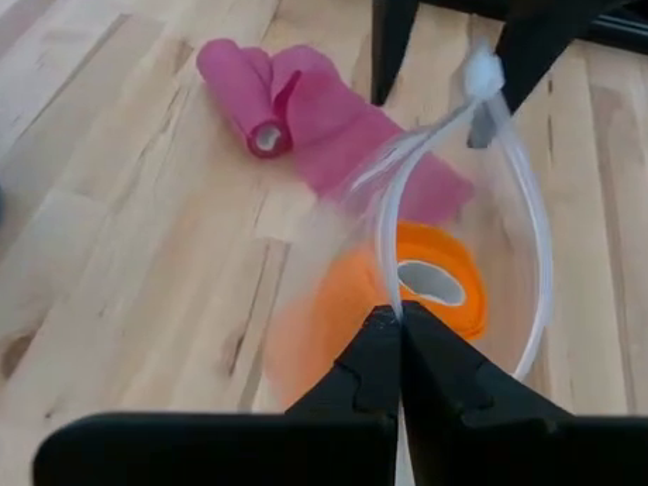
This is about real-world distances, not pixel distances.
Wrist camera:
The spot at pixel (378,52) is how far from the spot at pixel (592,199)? 279 millimetres
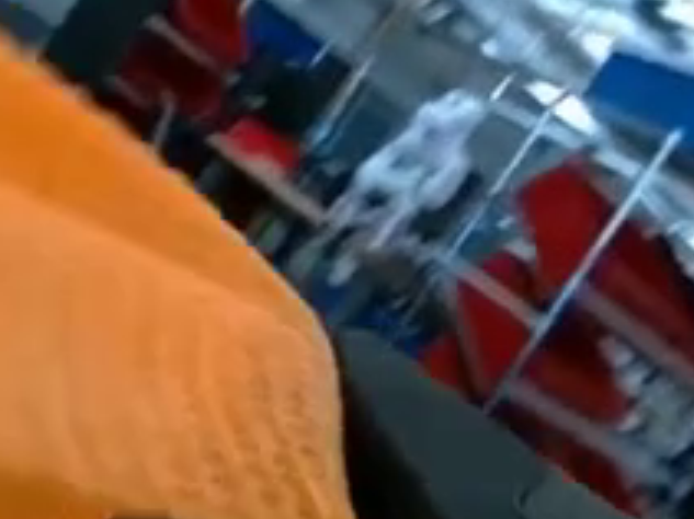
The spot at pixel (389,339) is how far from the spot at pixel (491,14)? 2210 millimetres
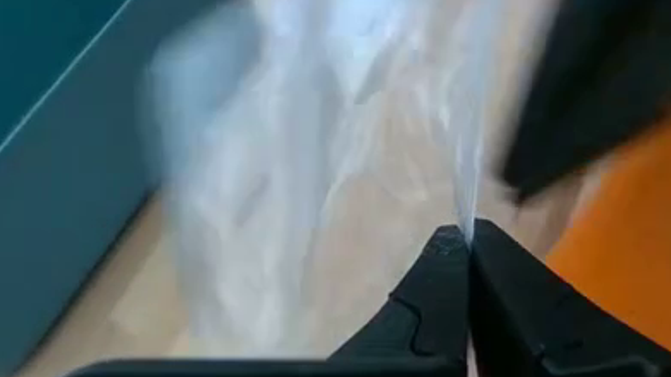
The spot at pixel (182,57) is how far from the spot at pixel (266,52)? 46 millimetres
